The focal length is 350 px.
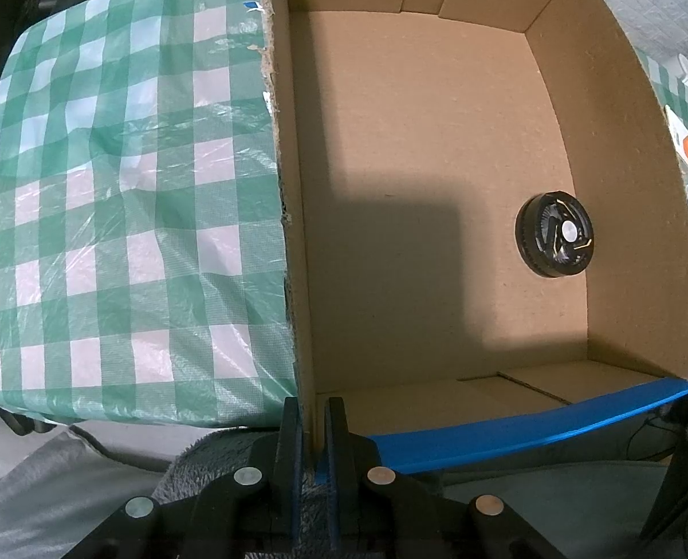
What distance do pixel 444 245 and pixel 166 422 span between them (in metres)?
0.219

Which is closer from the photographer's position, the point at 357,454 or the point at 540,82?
the point at 357,454

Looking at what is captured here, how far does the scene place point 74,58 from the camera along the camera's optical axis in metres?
0.205

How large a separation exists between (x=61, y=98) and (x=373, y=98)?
0.885 ft

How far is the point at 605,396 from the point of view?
5.05 inches

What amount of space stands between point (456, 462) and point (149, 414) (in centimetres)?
19.6

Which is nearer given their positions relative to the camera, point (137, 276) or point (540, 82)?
point (137, 276)

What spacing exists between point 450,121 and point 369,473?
236 millimetres

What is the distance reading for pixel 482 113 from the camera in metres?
0.233

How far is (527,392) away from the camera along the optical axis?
0.171 metres

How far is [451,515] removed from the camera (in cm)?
6.4

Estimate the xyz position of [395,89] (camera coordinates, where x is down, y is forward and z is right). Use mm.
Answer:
(-139, 229, 40)

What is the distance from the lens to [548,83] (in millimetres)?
236

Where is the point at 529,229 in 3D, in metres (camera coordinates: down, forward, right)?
(-0.035, 0.210, 0.123)

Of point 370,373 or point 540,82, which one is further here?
point 540,82

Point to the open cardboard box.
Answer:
(298, 303)

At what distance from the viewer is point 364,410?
6.60 inches

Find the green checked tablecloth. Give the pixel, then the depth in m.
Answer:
(112, 217), 0.212 m

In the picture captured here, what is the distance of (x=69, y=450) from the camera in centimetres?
45.7
